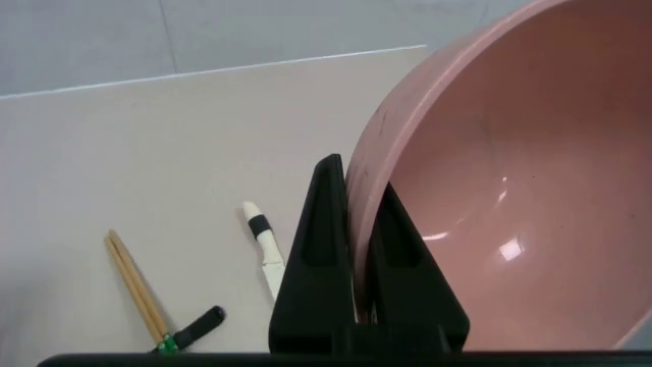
Q: I'd like the distance from the camera to the spot at (288, 85). Measure in centimetres. Leave out the unit.
A: 69.7
Q: I'd like the distance from the camera to the spot at (121, 133). Measure in centimetres. Leave out the unit.
A: 53.9
Q: I'd like the distance from the camera to the spot at (35, 24). Measure in centimetres. Leave out the unit.
A: 51.1
Q: I'd like the distance from the camera to the spot at (137, 206). Measure in centimetres. Leave out the unit.
A: 43.8
Q: I'd like the distance from the camera to the spot at (72, 59). Measure in centimetres. Leave out the unit.
A: 56.6
Q: I'd like the distance from the camera to the spot at (529, 318). Measure in centimetres. Leave out the unit.
A: 14.8
Q: Report the depth value at the spot at (278, 108). Measure in centimetres. Leave out the unit.
A: 63.0
Q: From the spot at (288, 85), how far is the spot at (35, 24), in centimetres? Leave out the unit.
A: 41.4
